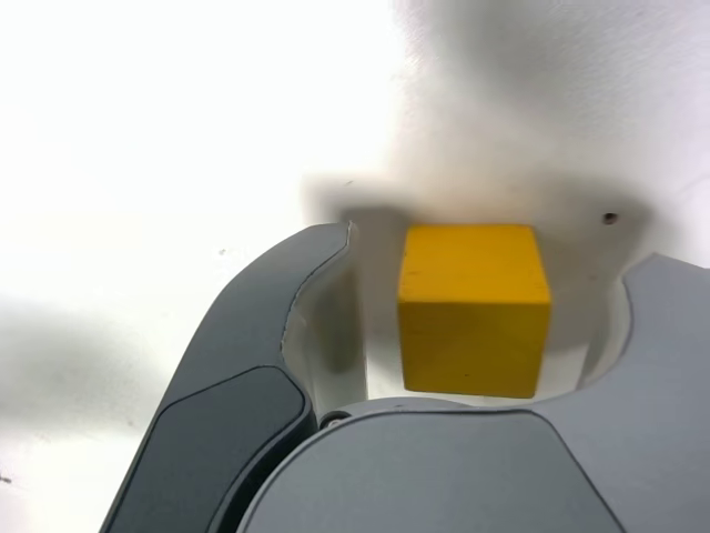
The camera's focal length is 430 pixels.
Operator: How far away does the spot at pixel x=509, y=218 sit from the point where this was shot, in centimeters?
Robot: 14.3
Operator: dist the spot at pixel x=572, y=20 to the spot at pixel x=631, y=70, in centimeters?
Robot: 2.1
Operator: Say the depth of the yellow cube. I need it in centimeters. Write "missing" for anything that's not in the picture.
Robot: 11.3
